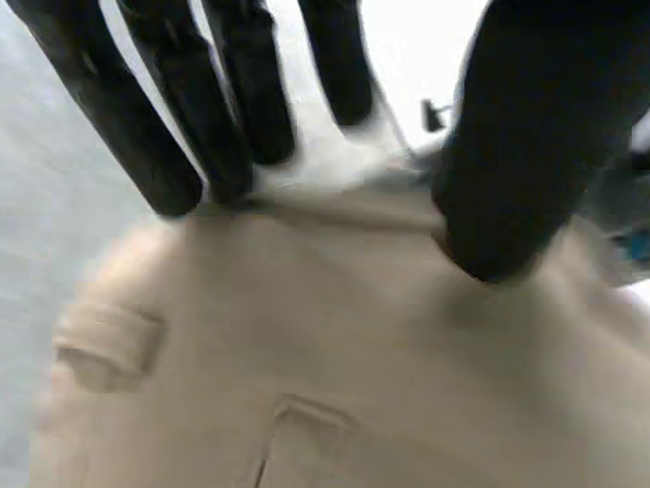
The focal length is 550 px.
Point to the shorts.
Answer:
(334, 434)

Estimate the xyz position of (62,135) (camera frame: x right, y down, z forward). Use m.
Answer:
(-0.396, -0.163, 0.817)

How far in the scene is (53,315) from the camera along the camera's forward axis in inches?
27.49

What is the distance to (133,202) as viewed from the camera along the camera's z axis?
903 millimetres

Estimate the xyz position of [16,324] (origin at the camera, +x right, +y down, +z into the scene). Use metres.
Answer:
(-0.371, 0.096, 0.651)

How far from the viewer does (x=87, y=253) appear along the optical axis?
782 millimetres

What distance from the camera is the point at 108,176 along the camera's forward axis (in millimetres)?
872

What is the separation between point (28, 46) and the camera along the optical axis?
0.819 meters

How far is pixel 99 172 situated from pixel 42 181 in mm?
113

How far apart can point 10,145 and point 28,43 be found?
194 millimetres

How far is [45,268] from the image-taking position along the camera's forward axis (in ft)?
2.342

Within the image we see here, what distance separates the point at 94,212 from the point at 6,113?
178mm

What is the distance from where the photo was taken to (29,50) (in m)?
0.819

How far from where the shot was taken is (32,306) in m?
0.679
